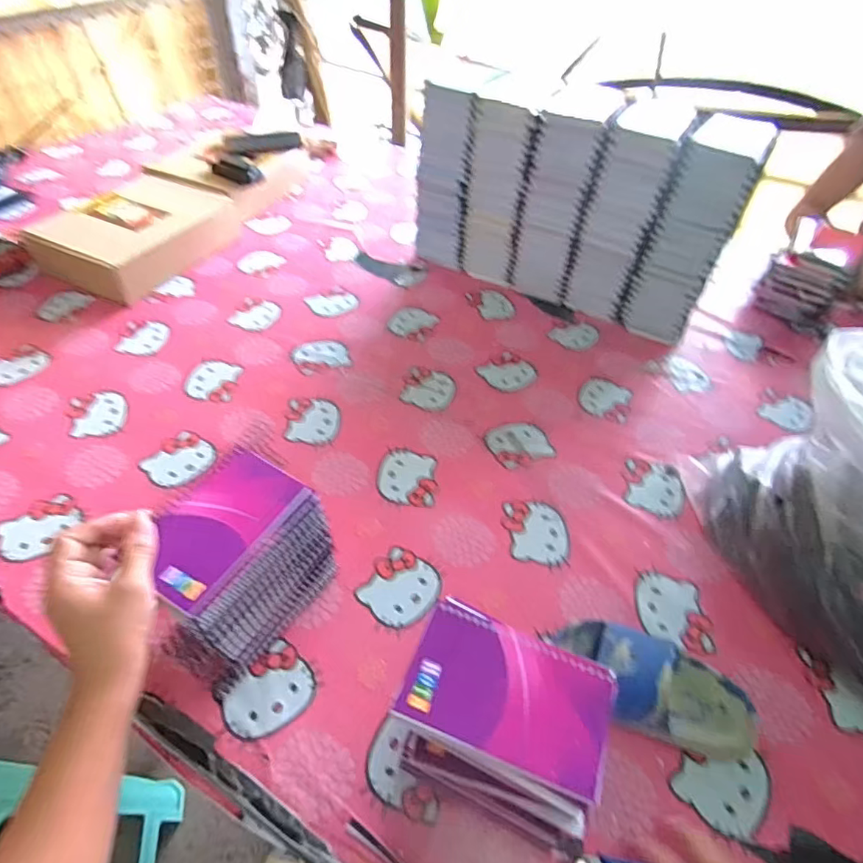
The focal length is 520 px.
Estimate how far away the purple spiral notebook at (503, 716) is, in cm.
34.5
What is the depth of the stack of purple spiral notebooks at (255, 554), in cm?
46.3
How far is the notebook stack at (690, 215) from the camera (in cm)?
78.0
